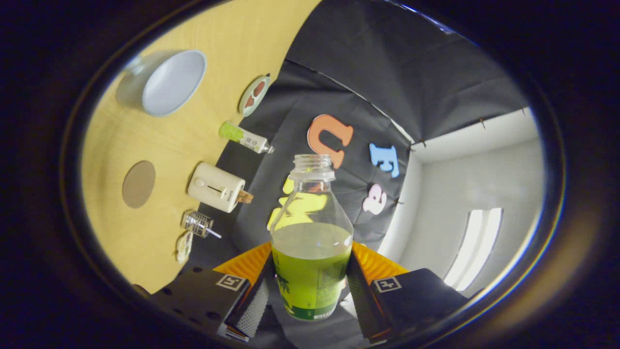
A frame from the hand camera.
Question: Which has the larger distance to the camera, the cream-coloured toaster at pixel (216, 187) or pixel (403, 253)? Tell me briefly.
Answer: The more distant is pixel (403, 253).

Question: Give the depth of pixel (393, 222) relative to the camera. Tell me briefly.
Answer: Maybe 126cm.

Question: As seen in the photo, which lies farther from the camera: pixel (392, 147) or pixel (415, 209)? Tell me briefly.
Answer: Pixel (415, 209) is further away.

